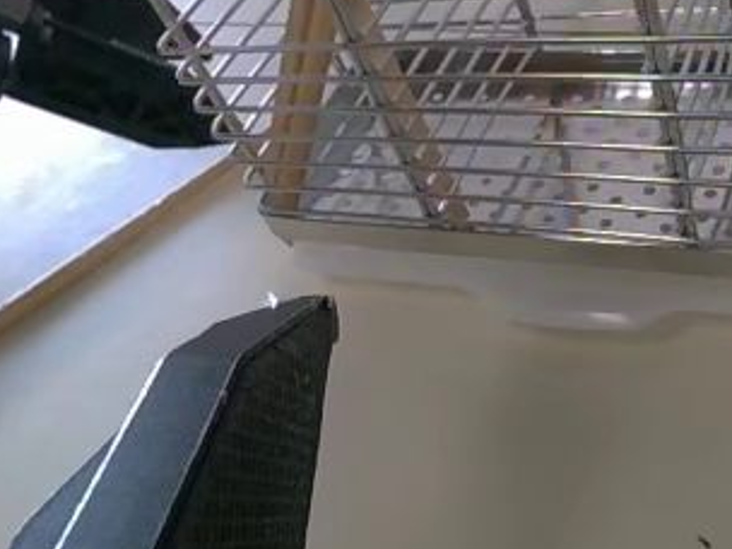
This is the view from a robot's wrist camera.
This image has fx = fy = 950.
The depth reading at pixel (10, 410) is 32.5 cm.
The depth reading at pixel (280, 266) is 32.3 cm.
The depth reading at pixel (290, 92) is 28.4 cm.
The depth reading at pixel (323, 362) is 10.0 cm.
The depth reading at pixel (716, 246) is 23.7 cm.
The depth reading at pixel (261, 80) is 26.2 cm.
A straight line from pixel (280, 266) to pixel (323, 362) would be 22.5 cm long.
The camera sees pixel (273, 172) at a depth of 30.1 cm.
